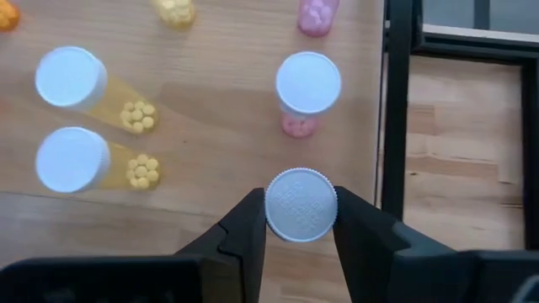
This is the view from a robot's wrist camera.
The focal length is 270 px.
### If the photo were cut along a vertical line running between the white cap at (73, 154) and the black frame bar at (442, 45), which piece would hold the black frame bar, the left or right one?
Right.

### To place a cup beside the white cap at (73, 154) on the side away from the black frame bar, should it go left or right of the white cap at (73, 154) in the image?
Left.

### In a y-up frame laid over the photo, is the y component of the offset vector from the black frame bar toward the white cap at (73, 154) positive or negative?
Negative.

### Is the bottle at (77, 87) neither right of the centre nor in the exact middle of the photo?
Yes.

